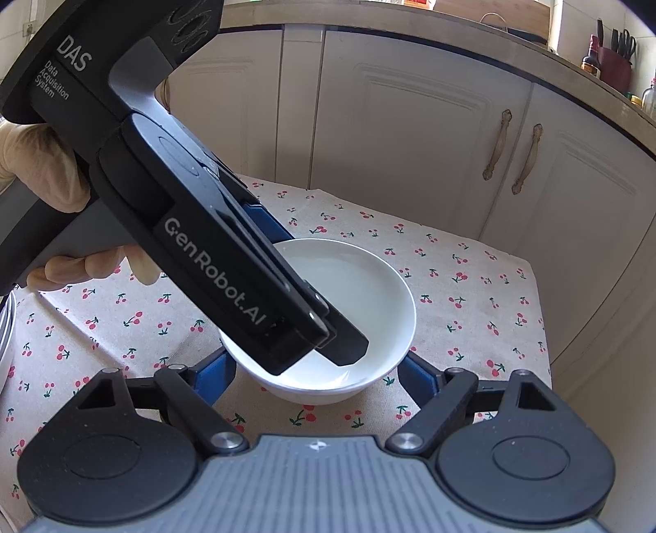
[request] point <441, 201> or point <554, 154> nearer to camera
Reply in plain English.
[reply] It looks like point <554, 154> is nearer.
[request] What's the z-distance of point <542, 253> from the camera? Reply in plain English.
[reply] Approximately 49.1 cm.
[request] depth from camera for point <570, 271>
Reply in plain English.
[reply] Depth: 47.7 cm.
[request] Compute the depth of point <450, 124> in camera coordinates. Reply in plain English.
[reply] Its depth is about 44.3 cm.
[request] distance camera point <254, 216>
Reply in plain English.
[reply] The camera is 18.0 cm from point <254, 216>.
[request] From the camera, how far is point <446, 83>? Reply in plain English.
[reply] The depth is 40.0 cm.
[request] Could you work out the distance between point <441, 201> and point <542, 253>? Reply in plain English.
[reply] Around 23.9 cm.
